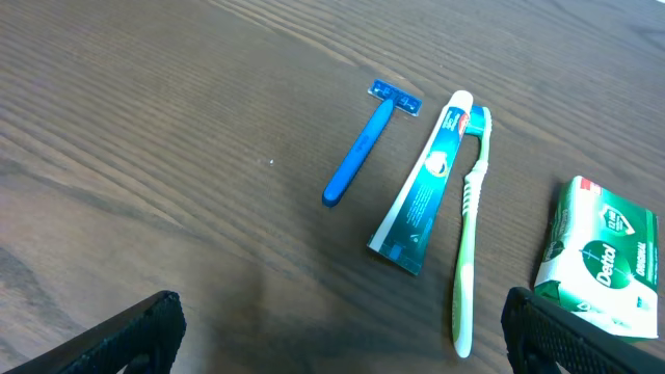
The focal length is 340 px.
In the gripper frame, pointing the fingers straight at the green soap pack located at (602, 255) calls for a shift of 6.0 inches to the right and 1.8 inches down.
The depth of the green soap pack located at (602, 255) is 7.4 inches.
